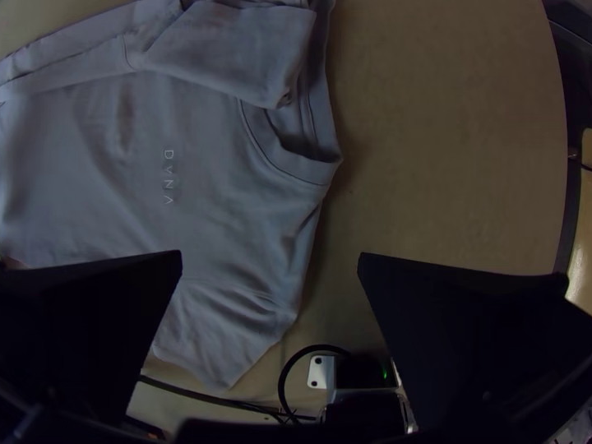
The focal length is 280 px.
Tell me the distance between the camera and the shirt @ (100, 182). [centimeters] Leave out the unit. 27.0
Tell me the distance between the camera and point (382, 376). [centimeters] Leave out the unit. 25.8
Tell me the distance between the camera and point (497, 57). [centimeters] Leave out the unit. 20.4
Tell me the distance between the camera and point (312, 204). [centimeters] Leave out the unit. 23.8
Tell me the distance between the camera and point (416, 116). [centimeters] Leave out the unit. 23.1
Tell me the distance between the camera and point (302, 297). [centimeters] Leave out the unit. 28.0
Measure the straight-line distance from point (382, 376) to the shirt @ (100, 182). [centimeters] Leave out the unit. 38.1
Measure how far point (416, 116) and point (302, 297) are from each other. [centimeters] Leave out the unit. 20.6
